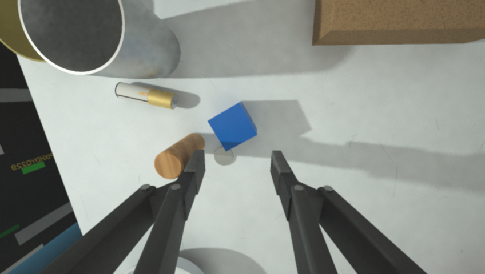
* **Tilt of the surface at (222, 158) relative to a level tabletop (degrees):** 0
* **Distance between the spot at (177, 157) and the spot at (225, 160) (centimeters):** 7
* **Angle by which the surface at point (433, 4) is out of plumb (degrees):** 90
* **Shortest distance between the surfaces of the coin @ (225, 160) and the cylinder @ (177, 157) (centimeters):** 1
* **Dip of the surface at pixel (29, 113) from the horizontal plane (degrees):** 90
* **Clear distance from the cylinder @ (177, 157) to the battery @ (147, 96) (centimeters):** 3
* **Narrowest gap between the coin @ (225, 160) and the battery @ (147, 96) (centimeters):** 5
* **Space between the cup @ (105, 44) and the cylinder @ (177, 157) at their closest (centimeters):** 5
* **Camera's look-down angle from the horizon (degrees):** 76
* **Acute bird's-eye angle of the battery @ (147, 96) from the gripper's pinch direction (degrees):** 11
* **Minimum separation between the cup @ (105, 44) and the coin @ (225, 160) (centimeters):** 8
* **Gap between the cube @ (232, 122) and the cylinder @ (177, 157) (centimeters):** 2
